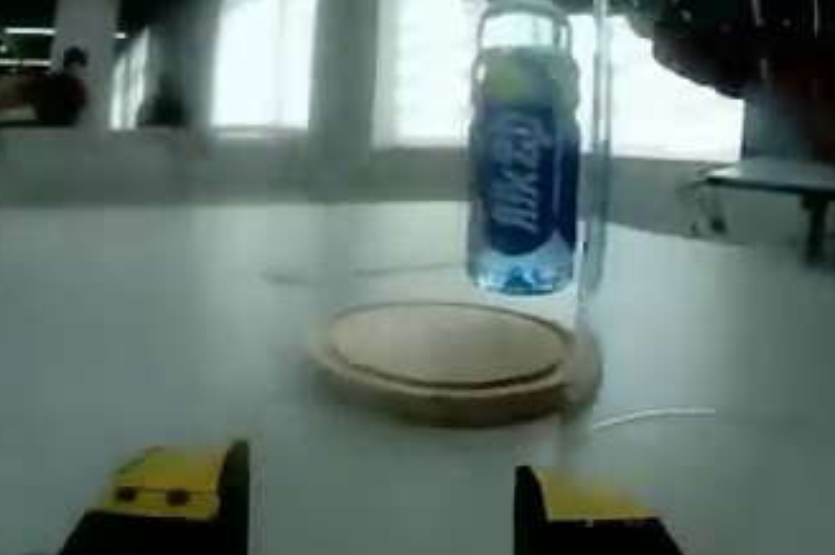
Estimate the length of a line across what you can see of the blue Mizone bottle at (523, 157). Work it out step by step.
Actual size ~ 18.1 cm
Edges: (521, 294), (527, 1)
Size in the image = sqrt((527 - 521)**2 + (294 - 1)**2) = 293 px
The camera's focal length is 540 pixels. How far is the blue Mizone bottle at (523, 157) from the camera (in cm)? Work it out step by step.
Distance from the camera = focal length * actual size / size in the image = 540 * 18.1 / 293 = 33.4 cm
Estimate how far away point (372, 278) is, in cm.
53.4
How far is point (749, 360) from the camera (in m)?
0.311
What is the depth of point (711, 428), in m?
0.222
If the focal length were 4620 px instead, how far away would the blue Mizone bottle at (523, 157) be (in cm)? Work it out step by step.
Distance from the camera = focal length * actual size / size in the image = 4620 * 18.1 / 293 = 285.4 cm
